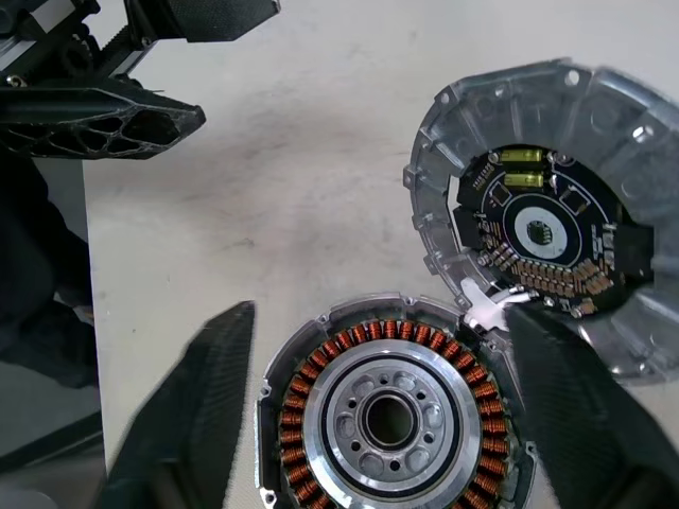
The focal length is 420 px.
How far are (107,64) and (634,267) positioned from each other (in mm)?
196

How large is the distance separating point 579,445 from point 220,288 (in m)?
0.167

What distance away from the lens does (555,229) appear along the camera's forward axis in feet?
0.348

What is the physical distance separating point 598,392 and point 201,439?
0.212 ft

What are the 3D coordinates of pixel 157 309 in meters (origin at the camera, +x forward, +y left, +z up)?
(0.203, 0.086, -0.027)

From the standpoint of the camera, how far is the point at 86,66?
162 mm

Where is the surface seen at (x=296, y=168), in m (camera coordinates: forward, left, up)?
(0.249, 0.023, 0.051)

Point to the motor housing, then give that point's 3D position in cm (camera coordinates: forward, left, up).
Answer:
[392, 418], at (13.7, -1.9, -5.4)

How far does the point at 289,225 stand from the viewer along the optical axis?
0.223m

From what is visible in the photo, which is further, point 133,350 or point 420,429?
point 133,350

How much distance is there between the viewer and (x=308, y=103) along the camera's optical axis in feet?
0.934

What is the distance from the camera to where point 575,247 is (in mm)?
103

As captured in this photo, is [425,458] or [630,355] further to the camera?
[425,458]

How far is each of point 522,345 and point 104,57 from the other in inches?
7.32

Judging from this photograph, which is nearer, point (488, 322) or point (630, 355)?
point (630, 355)

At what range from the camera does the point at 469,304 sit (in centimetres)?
13.8

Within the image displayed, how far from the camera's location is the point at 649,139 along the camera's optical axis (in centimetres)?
7.7

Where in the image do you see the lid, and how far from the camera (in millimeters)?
(536, 228), 111 millimeters

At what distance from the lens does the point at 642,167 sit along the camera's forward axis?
8.1cm
